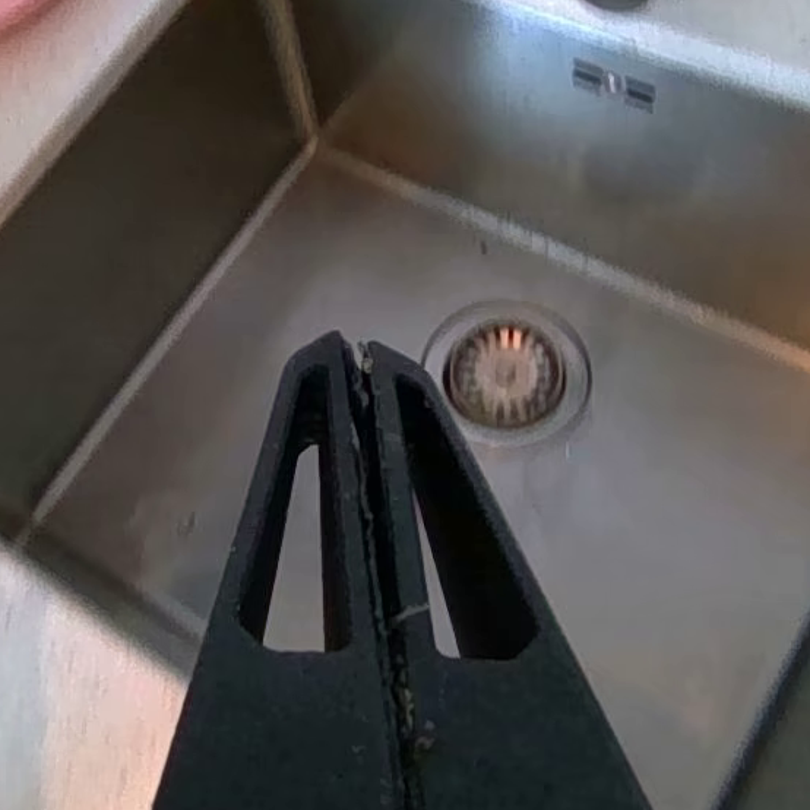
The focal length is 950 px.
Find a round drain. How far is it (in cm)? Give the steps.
Pixel: (506, 360)
Opposite edges: (473, 306), (549, 432)
Size in pixels = √((549 − 473)² + (432 − 306)²) = 147 px
Real size ≈ 11.0 cm
Distance = focal length × real size / size in pixels = 950 × 11.0 / 147 = 71.1 cm
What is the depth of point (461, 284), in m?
0.71
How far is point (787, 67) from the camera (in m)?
0.47
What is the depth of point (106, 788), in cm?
40.3
